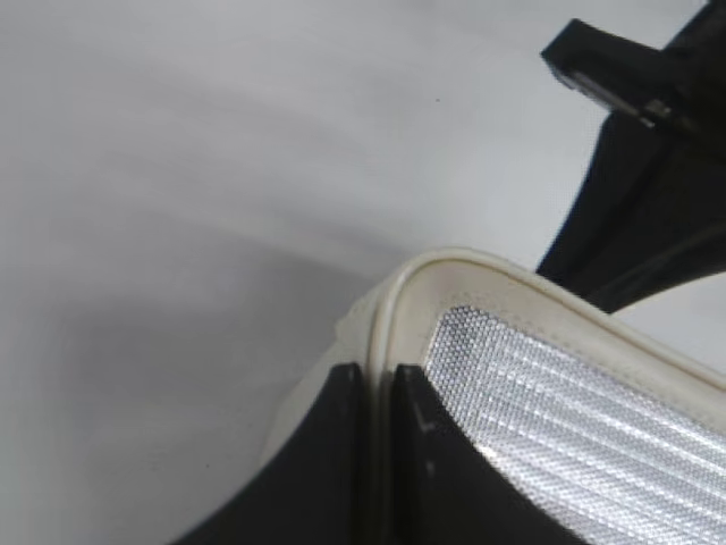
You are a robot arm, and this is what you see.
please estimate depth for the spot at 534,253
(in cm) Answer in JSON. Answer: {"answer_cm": 30.9}
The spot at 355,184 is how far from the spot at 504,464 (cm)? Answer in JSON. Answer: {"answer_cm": 18.2}
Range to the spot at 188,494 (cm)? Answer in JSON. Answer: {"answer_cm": 22.9}
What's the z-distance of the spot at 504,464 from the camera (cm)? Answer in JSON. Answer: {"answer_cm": 14.6}
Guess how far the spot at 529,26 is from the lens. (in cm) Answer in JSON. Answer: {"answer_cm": 37.0}
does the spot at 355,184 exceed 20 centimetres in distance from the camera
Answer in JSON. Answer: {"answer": true}
